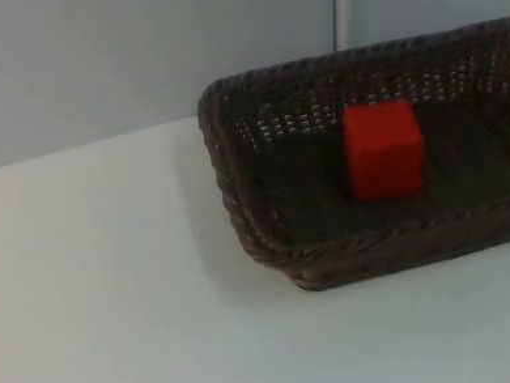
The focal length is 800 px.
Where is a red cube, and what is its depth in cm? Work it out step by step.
Pixel: (385, 143)
Edges: (380, 104), (390, 196)
Size in pixels = √((390 − 380)² + (196 − 104)²) = 93 px
True size ≈ 6.7 cm
Depth = focal length × true size / size in pixels = 800 × 6.7 / 93 = 57.6 cm
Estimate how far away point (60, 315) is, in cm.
56.1
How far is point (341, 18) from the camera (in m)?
0.671
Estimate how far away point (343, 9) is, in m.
0.665
